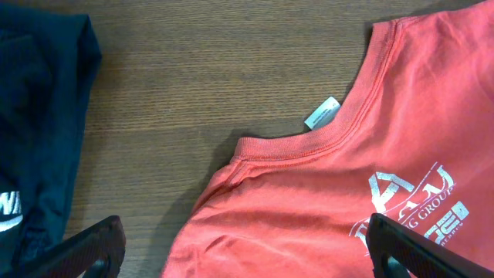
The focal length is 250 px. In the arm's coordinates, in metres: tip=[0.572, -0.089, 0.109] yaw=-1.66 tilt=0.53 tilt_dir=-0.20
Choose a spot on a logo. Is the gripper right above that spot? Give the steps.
Logo: at (12, 212)
Spot straight below the gripper: (236, 190)
Gap right in the image ≈ -0.146 m
Gap up in the image ≈ -0.010 m
Image right, in the arm's axes = (cos(yaw), sin(yaw)) = (cos(-1.66), sin(-1.66)) = (-0.089, -0.996)
Image up, in the arm's axes = (-sin(yaw), cos(yaw)) = (0.996, -0.089)
Move = gap right × image right + gap up × image up = -0.146 × (-0.089, -0.996) + (-0.010) × (0.996, -0.089) = (0.003, 0.146) m
Target = tip + move = (0.572, -0.089) + (0.003, 0.146) = (0.575, 0.057) m
Length of the move = √(0.003² + 0.146²) = 0.146 m
Lined up (within 0.02 m)? 0.146 ≥ 0.02, so no
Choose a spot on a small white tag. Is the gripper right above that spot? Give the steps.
Small white tag: at (323, 115)
Spot straight below the gripper: (236, 190)
Gap right in the image ≈ 0.073 m
Gap up in the image ≈ 0.064 m
Image right, in the arm's axes = (cos(yaw), sin(yaw)) = (cos(-1.66), sin(-1.66)) = (-0.089, -0.996)
Image up, in the arm's axes = (-sin(yaw), cos(yaw)) = (0.996, -0.089)
Move = gap right × image right + gap up × image up = 0.073 × (-0.089, -0.996) + 0.064 × (0.996, -0.089) = (0.057, -0.078) m
Target = tip + move = (0.572, -0.089) + (0.057, -0.078) = (0.629, -0.167) m
Length of the move = √(0.057² + (-0.078)²) = 0.097 m
Lined up (within 0.02 m)? 0.097 ≥ 0.02, so no
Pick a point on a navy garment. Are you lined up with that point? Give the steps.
Navy garment: at (50, 55)
Spot straight below the gripper: (236, 190)
Gap right in the image ≈ -0.123 m
Gap up in the image ≈ 0.090 m
Image right, in the arm's axes = (cos(yaw), sin(yaw)) = (cos(-1.66), sin(-1.66)) = (-0.089, -0.996)
Image up, in the arm's axes = (-sin(yaw), cos(yaw)) = (0.996, -0.089)
Move = gap right × image right + gap up × image up = -0.123 × (-0.089, -0.996) + 0.090 × (0.996, -0.089) = (0.101, 0.114) m
Target = tip + move = (0.572, -0.089) + (0.101, 0.114) = (0.673, 0.025) m
Length of the move = √(0.101² + 0.114²) = 0.152 m
Lined up (within 0.02 m)? 0.152 ≥ 0.02, so no
